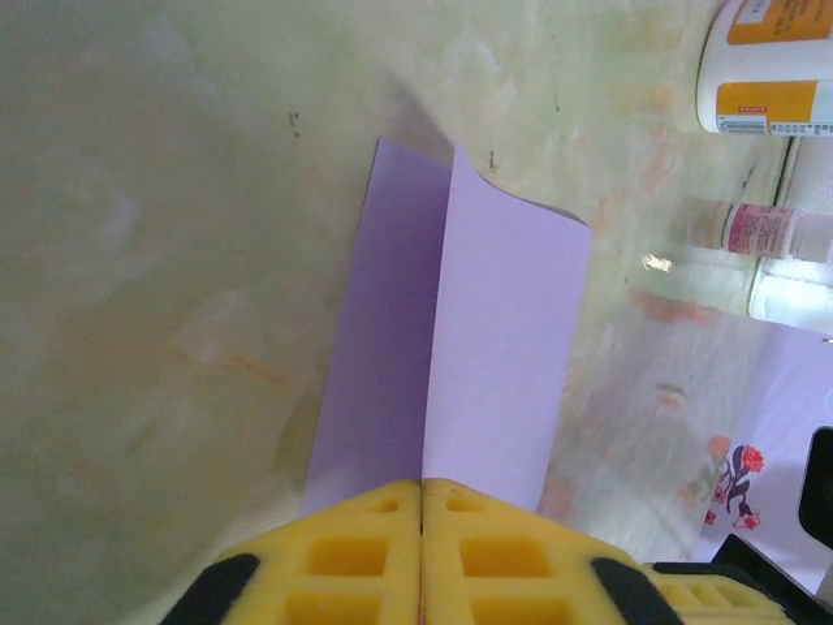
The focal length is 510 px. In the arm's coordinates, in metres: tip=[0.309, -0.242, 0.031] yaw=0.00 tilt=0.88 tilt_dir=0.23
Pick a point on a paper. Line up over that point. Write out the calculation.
Paper: pixel (447, 376)
Spot straight below the gripper: (359, 437)
Offset right in the image ≈ 0.025 m
Offset up in the image ≈ 0.006 m
Image right, in the arm's axes = (cos(yaw), sin(yaw)) = (cos(0.00), sin(0.00)) = (1.000, 0.000)
Image up, in the arm's axes = (-sin(yaw), cos(yaw)) = (0.000, 1.000)
Move = offset right × image right + offset up × image up = 0.025 × (1.000, 0.000) + 0.006 × (0.000, 1.000) = (0.025, 0.006) m
New position = tip + move = (0.309, -0.242) + (0.025, 0.006) = (0.334, -0.236) m
Distance to move = √(0.025² + 0.006²) = 0.026 m
Already lined up (within 0.02 m)? 0.026 ≥ 0.02, so no
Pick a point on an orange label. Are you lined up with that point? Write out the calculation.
Orange label: pixel (762, 20)
Spot straight below the gripper: (359, 437)
Offset right in the image ≈ 0.178 m
Offset up in the image ≈ 0.100 m
Image right, in the arm's axes = (cos(yaw), sin(yaw)) = (cos(0.00), sin(0.00)) = (1.000, 0.000)
Image up, in the arm's axes = (-sin(yaw), cos(yaw)) = (0.000, 1.000)
Move = offset right × image right + offset up × image up = 0.178 × (1.000, 0.000) + 0.100 × (0.000, 1.000) = (0.178, 0.100) m
New position = tip + move = (0.309, -0.242) + (0.178, 0.100) = (0.487, -0.142) m
Distance to move = √(0.178² + 0.100²) = 0.204 m
Lined up (within 0.02 m)? 0.204 ≥ 0.02, so no
